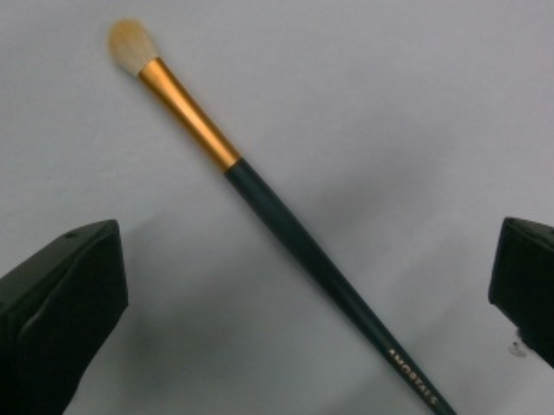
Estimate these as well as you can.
Q: Which of the two, the spot at pixel x=378, y=121 or the spot at pixel x=42, y=239, is further from the camera?
A) the spot at pixel x=42, y=239 B) the spot at pixel x=378, y=121
A: B
Q: Which of the two, the spot at pixel x=444, y=239 or the spot at pixel x=44, y=89, is further from the camera?
A) the spot at pixel x=44, y=89 B) the spot at pixel x=444, y=239
A: B
Q: Which of the two, the spot at pixel x=369, y=45 or the spot at pixel x=14, y=158, is further from the camera?
A) the spot at pixel x=369, y=45 B) the spot at pixel x=14, y=158
A: A
Q: What's the z-distance of the makeup brush seen at x=276, y=203 from the camera?
A) 11.1 centimetres B) 3.7 centimetres C) 6.5 centimetres D) 2.2 centimetres
A: A
Q: How much is the distance from the makeup brush seen at x=276, y=203 to the spot at pixel x=444, y=239?
A) 9.2 centimetres B) 13.8 centimetres C) 6.1 centimetres
A: C
